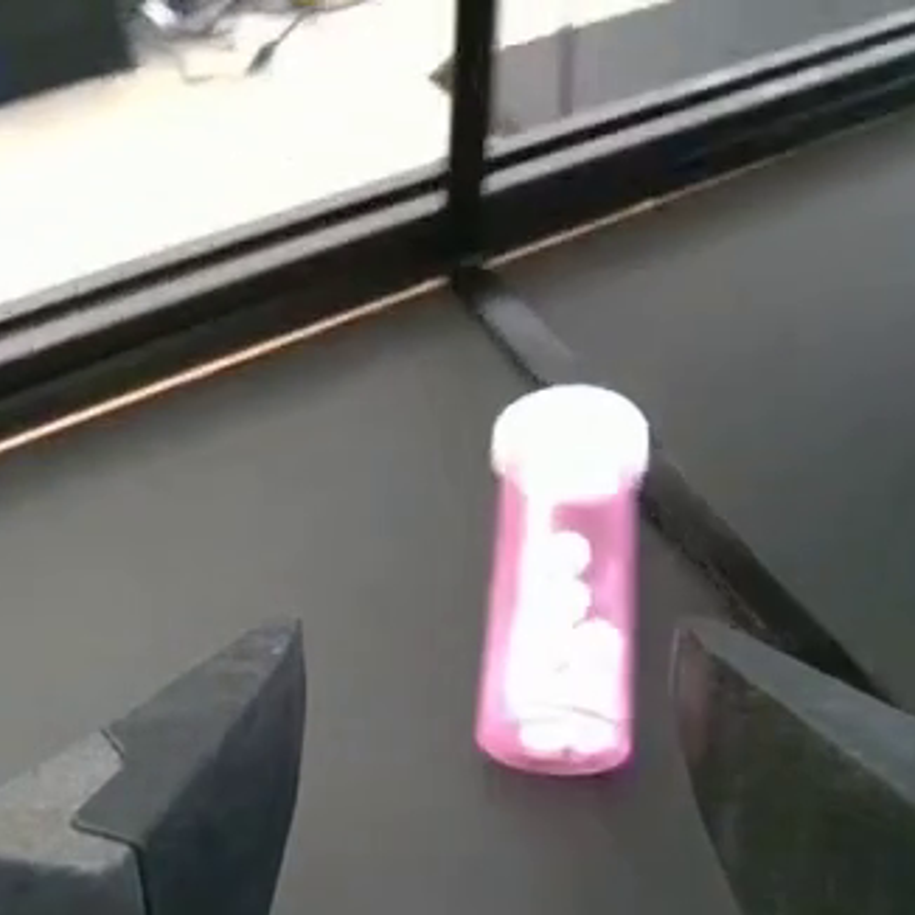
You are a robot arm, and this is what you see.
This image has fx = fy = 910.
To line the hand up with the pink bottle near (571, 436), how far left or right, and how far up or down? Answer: 2.0 cm to the right and 1.4 cm up, then it's aligned.
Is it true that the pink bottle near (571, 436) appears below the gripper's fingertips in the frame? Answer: No.
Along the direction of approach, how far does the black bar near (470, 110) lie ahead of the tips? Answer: 12.1 cm in the pointing direction.
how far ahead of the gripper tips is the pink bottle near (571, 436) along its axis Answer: 5.8 cm.
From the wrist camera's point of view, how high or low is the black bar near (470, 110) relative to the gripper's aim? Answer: 7.1 cm up.
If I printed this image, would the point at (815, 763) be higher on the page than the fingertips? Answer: No.
